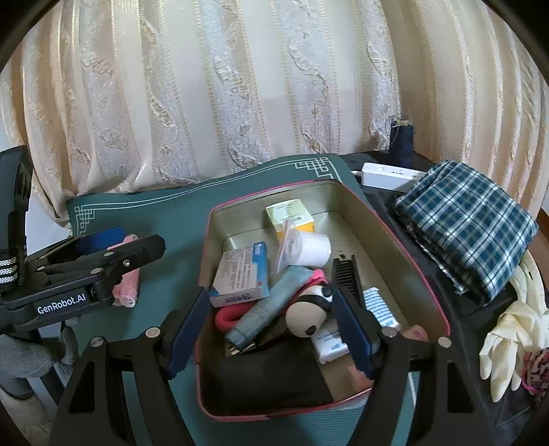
pixel (396, 270) depth from viewpoint - 0.170 metres
Distance (pixel (203, 289), pixel (256, 258)) - 0.116 metres
pixel (396, 270)–pixel (329, 350) distance - 0.096 metres
pixel (175, 338) camera distance - 0.070 metres
distance camera to pixel (176, 231) - 0.354 metres
